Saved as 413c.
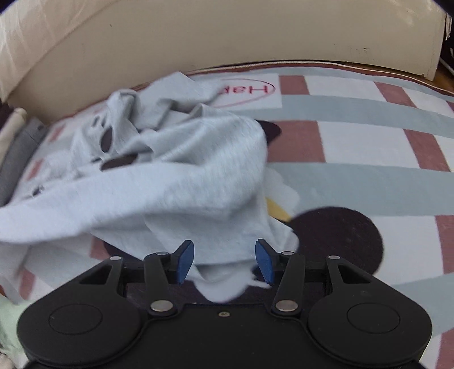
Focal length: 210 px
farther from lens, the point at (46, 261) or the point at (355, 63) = point at (355, 63)
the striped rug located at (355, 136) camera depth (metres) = 0.206
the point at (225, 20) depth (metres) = 0.275
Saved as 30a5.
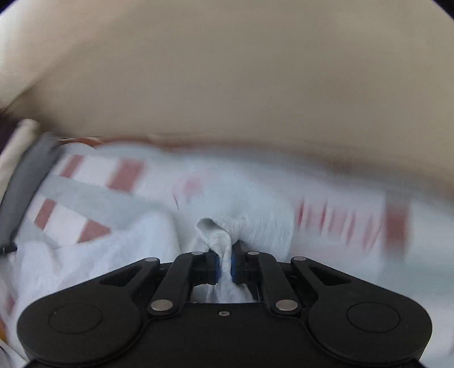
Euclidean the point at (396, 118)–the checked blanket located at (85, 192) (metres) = 0.522
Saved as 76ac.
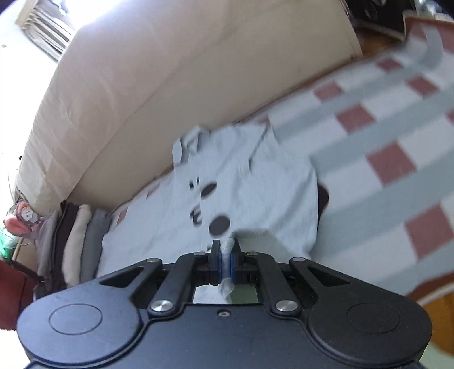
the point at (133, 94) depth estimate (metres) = 0.508
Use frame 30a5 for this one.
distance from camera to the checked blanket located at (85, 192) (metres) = 0.337
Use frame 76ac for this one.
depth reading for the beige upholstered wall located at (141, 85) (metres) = 0.491
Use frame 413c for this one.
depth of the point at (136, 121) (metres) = 0.290
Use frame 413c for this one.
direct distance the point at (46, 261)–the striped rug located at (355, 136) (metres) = 0.445
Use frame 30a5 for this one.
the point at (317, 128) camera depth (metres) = 0.273
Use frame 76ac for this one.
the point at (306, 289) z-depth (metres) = 0.067
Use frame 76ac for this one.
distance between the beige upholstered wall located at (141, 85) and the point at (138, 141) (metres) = 0.196
